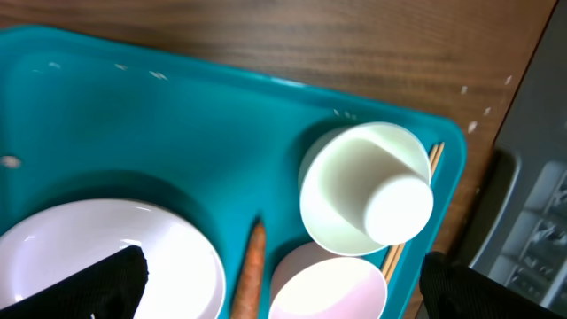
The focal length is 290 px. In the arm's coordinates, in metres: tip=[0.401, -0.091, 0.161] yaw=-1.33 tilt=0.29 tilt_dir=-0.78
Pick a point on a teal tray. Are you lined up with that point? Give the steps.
Teal tray: at (178, 132)
Going straight down, the gripper lands at: (236, 143)
Error right in the image: about -0.046 m
Error up in the image: about 0.011 m
Image right, in the arm's axes = (cos(yaw), sin(yaw)) = (cos(-1.33), sin(-1.33)) = (0.238, -0.971)
Image up, in the arm's axes = (-sin(yaw), cos(yaw)) = (0.971, 0.238)
Move = error right * image right + error up * image up = -0.046 * (0.238, -0.971) + 0.011 * (0.971, 0.238) = (0.000, 0.047) m
New position = tip + move = (0.401, -0.091) + (0.000, 0.047) = (0.401, -0.044) m
Length of the move = sqrt(0.000^2 + 0.047^2) = 0.047 m
Lined up (within 0.02 m)? 0.047 >= 0.02, so no
